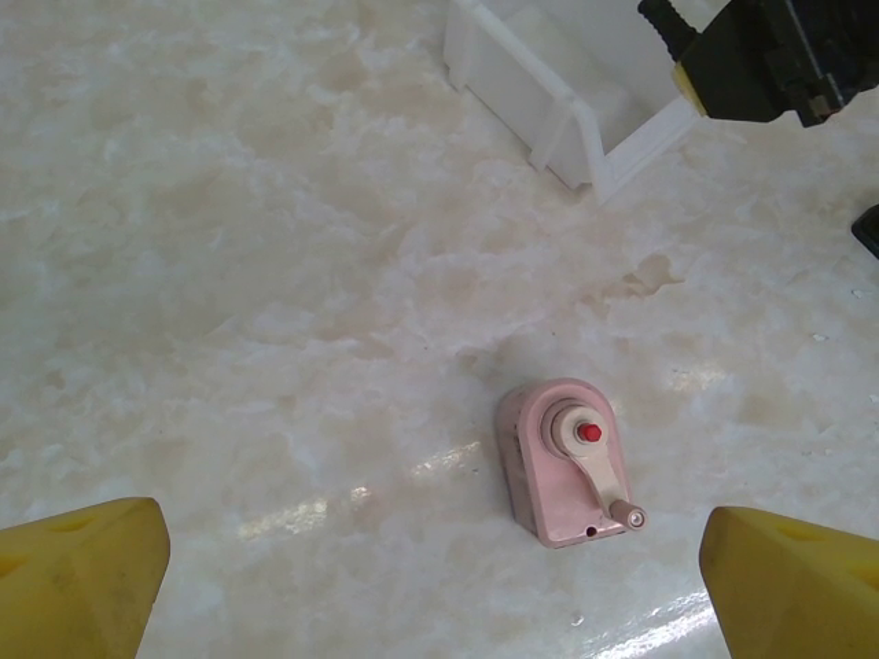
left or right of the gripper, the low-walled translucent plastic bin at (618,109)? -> right
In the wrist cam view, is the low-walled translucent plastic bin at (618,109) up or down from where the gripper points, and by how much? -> up by 4.6 centimeters
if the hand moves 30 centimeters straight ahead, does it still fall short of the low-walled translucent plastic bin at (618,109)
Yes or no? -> yes
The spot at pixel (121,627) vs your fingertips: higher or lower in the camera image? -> lower
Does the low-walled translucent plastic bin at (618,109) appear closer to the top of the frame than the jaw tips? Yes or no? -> yes
